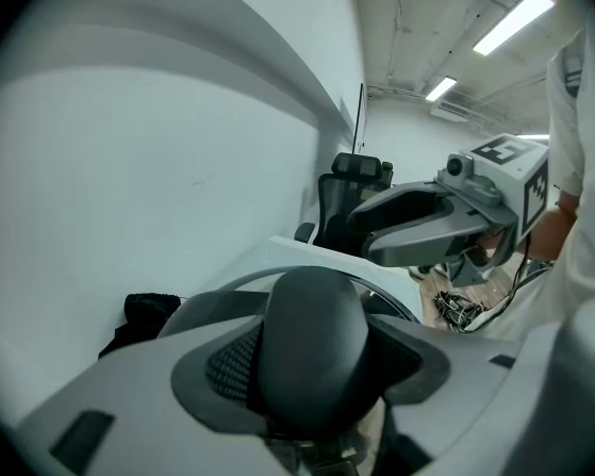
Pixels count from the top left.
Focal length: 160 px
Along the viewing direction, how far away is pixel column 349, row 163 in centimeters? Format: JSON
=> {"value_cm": 102.1}
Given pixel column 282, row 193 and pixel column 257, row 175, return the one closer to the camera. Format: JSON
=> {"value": "pixel column 257, row 175"}
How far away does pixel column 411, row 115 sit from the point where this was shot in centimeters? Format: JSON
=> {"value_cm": 328.2}
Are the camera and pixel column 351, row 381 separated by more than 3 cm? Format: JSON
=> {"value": true}
